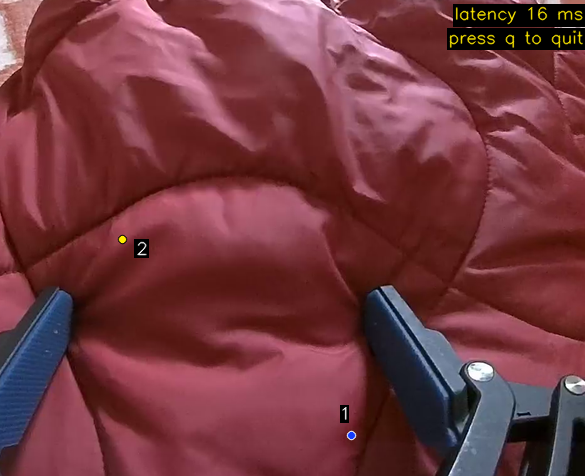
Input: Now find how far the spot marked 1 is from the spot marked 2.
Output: about 8.6 centimeters
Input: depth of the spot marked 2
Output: about 9.9 centimeters
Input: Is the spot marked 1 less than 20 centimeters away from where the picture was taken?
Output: yes
